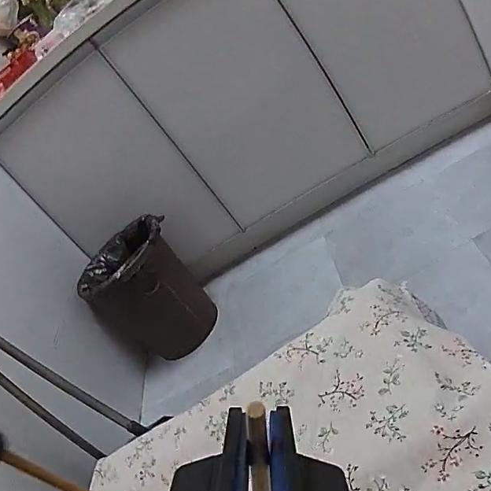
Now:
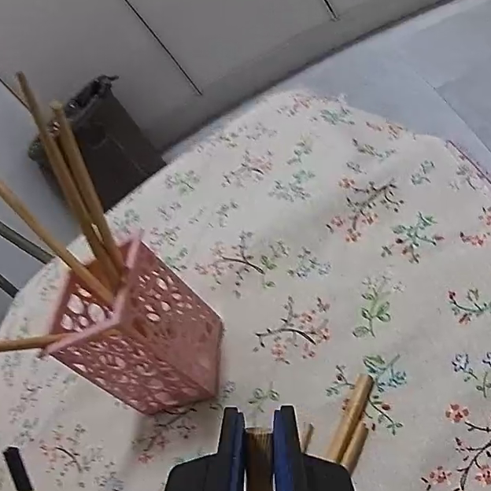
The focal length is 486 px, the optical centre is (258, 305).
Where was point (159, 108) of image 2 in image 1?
[203, 245]
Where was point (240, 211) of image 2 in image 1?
[340, 437]
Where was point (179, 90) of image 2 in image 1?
[223, 227]
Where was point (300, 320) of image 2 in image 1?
out of view
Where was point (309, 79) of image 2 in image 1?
[349, 220]
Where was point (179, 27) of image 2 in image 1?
[222, 165]
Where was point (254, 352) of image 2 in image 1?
out of view
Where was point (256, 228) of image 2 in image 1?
[360, 461]
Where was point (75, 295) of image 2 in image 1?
out of view
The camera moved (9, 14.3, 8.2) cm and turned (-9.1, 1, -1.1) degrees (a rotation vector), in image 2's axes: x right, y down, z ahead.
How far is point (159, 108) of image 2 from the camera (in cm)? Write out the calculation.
Same point in image 1: (203, 245)
Lens distortion: too large to triangulate
Estimated depth ≈ 120.8 cm
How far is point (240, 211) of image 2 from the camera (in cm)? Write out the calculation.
Same point in image 1: (340, 437)
Lens distortion: too large to triangulate
Estimated depth ≈ 42.3 cm
